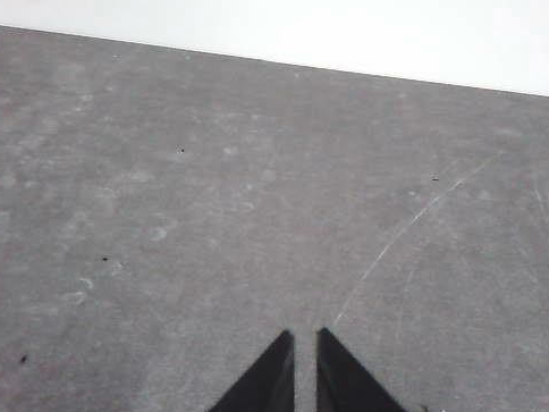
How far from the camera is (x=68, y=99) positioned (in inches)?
20.83

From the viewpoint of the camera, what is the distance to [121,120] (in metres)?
0.500

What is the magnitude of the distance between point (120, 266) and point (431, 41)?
1.762 feet

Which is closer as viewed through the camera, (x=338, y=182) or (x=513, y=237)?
(x=513, y=237)

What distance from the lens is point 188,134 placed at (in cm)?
48.9

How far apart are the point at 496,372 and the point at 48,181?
333 millimetres

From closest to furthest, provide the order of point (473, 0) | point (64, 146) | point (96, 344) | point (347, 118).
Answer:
point (96, 344) → point (64, 146) → point (347, 118) → point (473, 0)

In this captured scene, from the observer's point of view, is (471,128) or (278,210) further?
(471,128)

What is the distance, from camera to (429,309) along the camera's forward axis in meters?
0.313

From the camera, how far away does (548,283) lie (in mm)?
349

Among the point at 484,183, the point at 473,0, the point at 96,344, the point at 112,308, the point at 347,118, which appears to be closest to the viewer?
the point at 96,344

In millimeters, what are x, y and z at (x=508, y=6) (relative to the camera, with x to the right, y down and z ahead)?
(299, -255, 650)

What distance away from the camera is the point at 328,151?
1.620ft

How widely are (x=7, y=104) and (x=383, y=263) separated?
0.383m

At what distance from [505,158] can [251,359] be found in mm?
384

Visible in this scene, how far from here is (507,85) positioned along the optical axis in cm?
70.6

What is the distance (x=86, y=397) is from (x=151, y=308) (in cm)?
6.3

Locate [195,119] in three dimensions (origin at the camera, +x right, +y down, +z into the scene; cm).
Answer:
(-7.9, -8.7, 52.3)

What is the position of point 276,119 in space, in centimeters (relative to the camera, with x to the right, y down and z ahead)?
(0.2, -9.1, 54.6)

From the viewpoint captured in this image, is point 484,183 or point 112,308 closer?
point 112,308

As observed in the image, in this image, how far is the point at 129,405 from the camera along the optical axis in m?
0.237

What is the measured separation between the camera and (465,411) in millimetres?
251

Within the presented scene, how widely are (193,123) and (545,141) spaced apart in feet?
1.303
